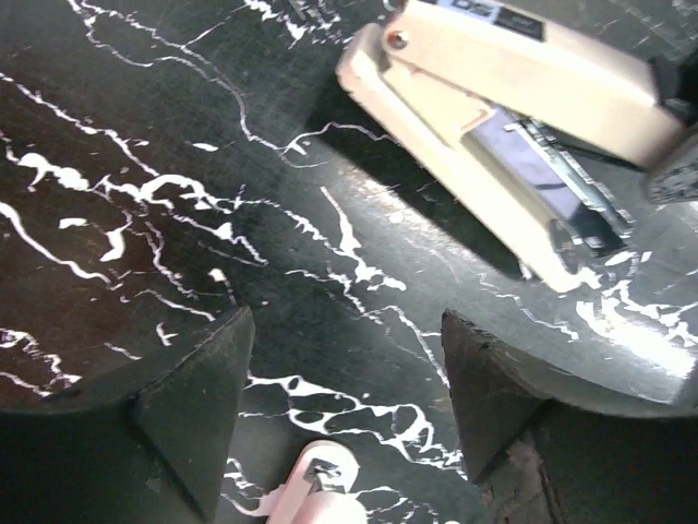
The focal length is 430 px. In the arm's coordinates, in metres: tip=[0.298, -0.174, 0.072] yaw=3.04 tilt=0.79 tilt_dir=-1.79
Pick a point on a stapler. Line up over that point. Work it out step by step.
Stapler: pixel (471, 82)
Where the gripper would land: (331, 294)
Offset right in the picture: about 0.036 m
Offset up in the picture: about 0.078 m
Picture right, in the arm's axes = (cos(yaw), sin(yaw)) = (cos(3.04), sin(3.04)) = (-0.995, 0.101)
Picture up, in the arm's axes = (-sin(yaw), cos(yaw)) = (-0.101, -0.995)
Move = offset right * picture right + offset up * picture up = 0.036 * (-0.995, 0.101) + 0.078 * (-0.101, -0.995) = (-0.044, -0.074) m
Target = tip + move = (0.298, -0.174) + (-0.044, -0.074) = (0.254, -0.248) m
Length of the move = sqrt((-0.044)^2 + (-0.074)^2) = 0.086 m
Lined up before the move (within 0.02 m)? 0.086 >= 0.02, so no
